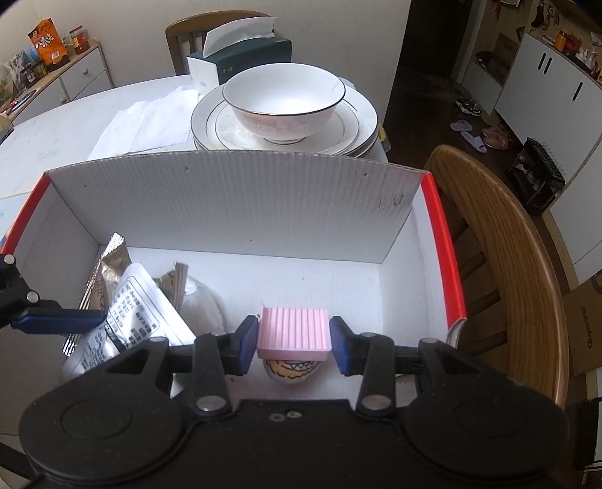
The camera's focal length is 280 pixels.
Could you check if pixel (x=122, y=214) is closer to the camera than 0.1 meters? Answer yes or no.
no
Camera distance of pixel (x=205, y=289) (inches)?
8.1 inches
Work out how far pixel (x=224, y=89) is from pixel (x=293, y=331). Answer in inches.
8.9 inches
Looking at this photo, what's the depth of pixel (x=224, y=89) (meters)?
0.226 meters
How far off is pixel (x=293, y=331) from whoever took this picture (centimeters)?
14.2 centimeters
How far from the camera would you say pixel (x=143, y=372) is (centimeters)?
6.5 centimeters
